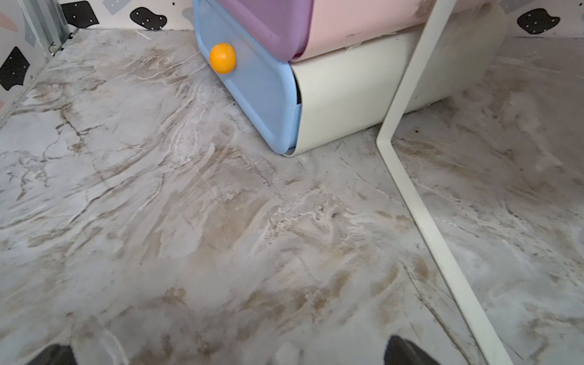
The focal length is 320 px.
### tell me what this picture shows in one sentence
a marble-patterned surface with a small pastel drawer unit lying at an angle near the back, a thin white bent strip on the right, and patterned walls with dark blotches behind.

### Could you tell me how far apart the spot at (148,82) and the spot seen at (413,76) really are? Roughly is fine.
about 242mm

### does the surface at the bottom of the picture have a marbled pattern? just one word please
yes

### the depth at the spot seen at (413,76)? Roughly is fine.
about 244mm

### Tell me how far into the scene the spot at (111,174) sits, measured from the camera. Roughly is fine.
about 231mm

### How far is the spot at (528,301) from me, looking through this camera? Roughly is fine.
about 215mm

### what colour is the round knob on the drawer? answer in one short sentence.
the round knob is orange.

